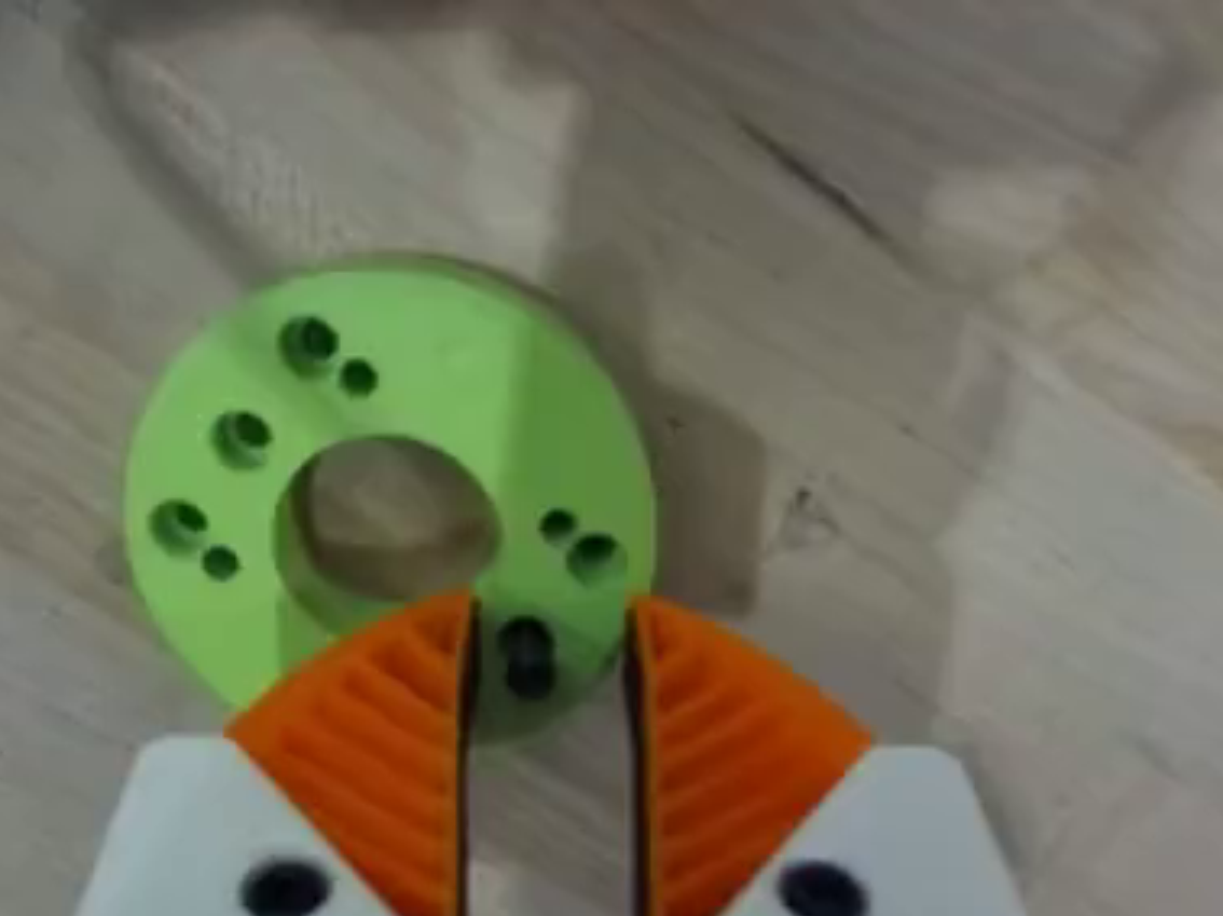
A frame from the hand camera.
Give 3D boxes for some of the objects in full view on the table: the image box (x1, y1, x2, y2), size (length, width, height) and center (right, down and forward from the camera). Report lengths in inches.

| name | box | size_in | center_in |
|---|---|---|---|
| lime green plastic ring | [126, 262, 657, 735] | [3.2, 2.8, 1.4] | [-1.3, 0.1, 7.6] |

